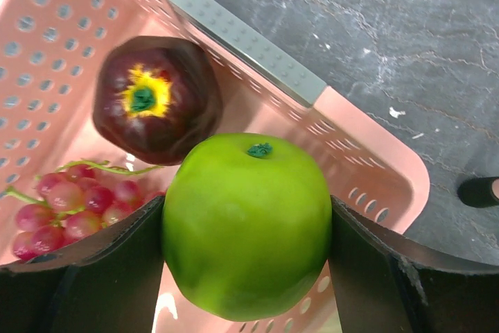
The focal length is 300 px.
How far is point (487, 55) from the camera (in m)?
0.195
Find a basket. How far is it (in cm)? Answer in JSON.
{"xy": [42, 41], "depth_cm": 15.5}
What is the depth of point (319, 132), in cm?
17.7
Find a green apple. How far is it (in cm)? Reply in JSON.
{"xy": [246, 221], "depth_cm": 10.1}
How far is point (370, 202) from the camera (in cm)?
16.9
